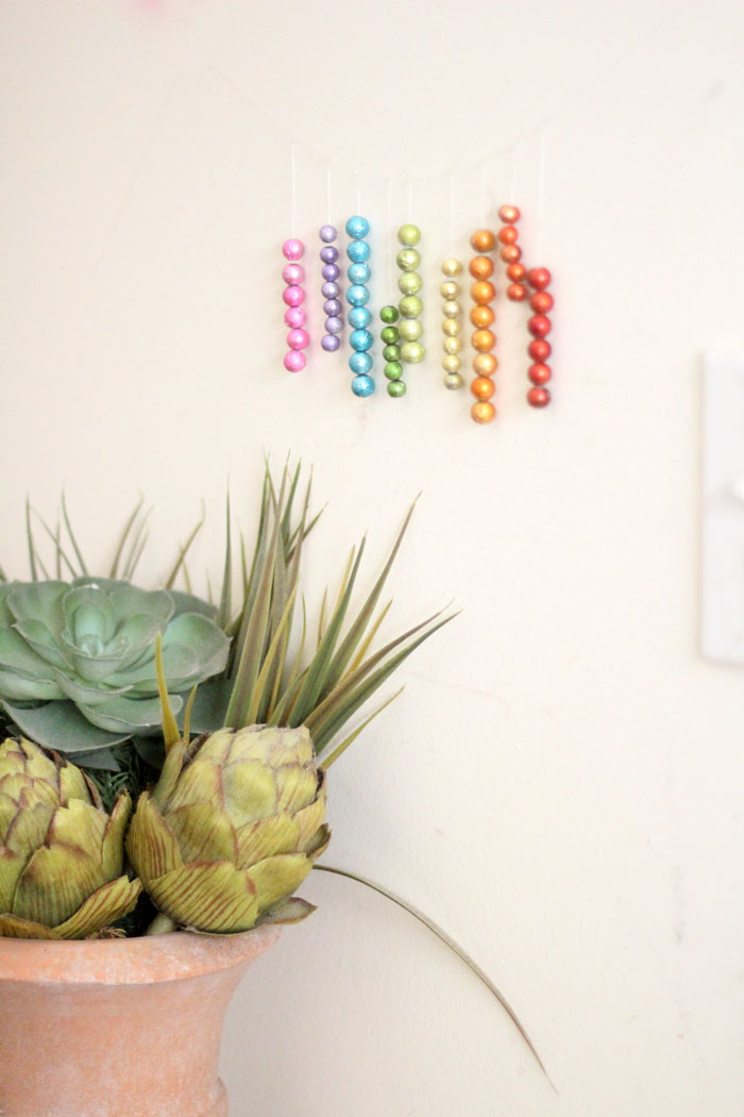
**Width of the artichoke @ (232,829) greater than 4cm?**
Yes.

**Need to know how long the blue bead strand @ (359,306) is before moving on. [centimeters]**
6.6cm.

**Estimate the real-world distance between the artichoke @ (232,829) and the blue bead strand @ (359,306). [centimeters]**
20.7cm.

